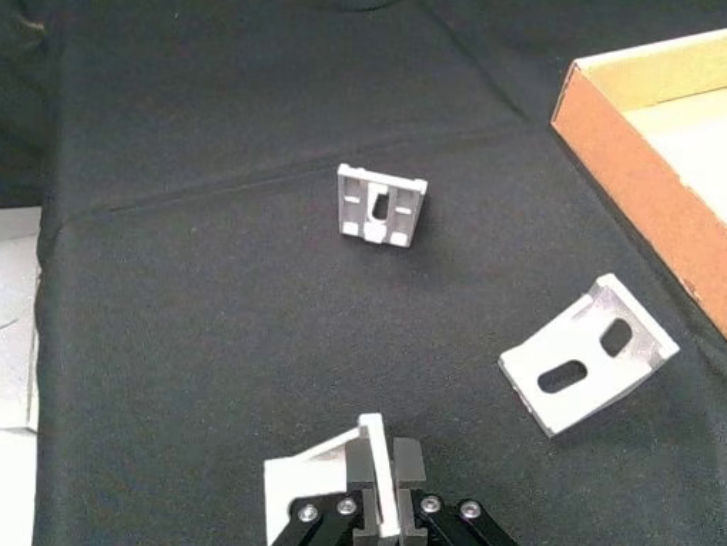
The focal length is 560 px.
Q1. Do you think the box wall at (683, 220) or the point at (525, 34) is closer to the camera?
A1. The box wall at (683, 220)

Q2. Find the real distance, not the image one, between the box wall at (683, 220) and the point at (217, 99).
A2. 24.4 centimeters

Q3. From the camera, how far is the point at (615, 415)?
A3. 22.1 centimeters

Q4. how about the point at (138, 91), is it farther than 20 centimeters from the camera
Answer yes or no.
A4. Yes

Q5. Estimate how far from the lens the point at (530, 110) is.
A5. 32.1 centimeters

